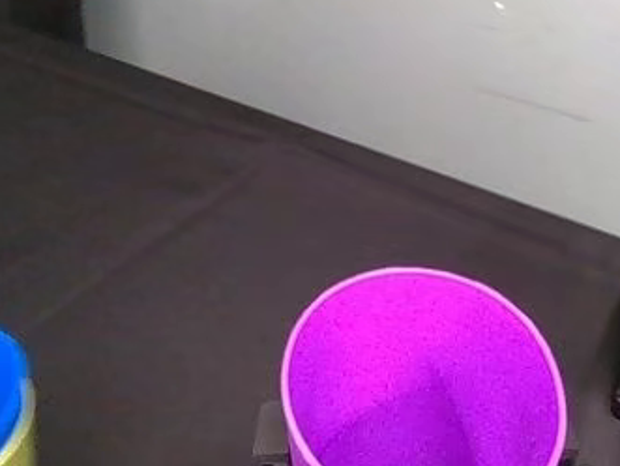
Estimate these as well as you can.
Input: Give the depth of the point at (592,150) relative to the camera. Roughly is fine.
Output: 70cm.
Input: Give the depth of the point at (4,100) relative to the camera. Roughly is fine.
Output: 57cm.
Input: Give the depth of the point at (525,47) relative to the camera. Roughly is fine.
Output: 70cm.
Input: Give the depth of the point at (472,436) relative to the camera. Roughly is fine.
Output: 18cm.
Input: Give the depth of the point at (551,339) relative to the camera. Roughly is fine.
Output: 38cm.
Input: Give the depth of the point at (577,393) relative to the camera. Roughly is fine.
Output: 35cm.
